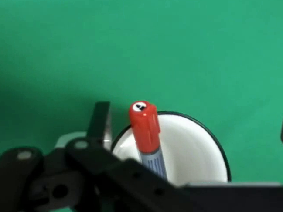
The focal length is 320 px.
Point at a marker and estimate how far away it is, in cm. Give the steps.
Position in the image: (146, 131)
Opposite edges: (136, 142), (159, 138)
Size in the image = sqrt((159 - 136)^2 + (142 - 138)^2) = 23 px
Physical size ≈ 1.7 cm
Distance = focal length * physical size / size in the image = 320 * 1.7 / 23 = 23.7 cm
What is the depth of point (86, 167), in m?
0.103
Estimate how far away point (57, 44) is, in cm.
32.0
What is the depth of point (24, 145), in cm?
28.5
